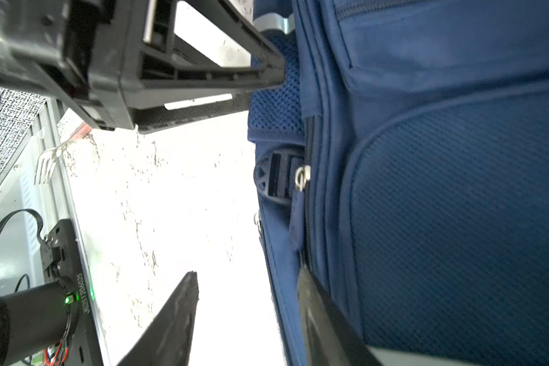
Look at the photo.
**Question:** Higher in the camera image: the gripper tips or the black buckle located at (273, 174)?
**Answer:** In the camera image, the black buckle located at (273, 174) appears higher than the gripper tips.

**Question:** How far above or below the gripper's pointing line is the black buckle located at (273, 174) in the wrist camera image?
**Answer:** The black buckle located at (273, 174) is 17 mm up.

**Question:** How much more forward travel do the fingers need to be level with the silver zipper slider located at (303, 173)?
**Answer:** About 51 mm, forward only.

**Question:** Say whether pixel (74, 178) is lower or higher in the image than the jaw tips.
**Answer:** In the image, pixel (74, 178) appears higher than the jaw tips.

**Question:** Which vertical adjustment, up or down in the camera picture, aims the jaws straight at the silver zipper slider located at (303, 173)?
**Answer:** Camera frame says up.

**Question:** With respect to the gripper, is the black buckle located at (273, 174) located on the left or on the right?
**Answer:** right

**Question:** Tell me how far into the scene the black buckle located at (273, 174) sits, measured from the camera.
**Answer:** Roughly 141 mm from the viewpoint.

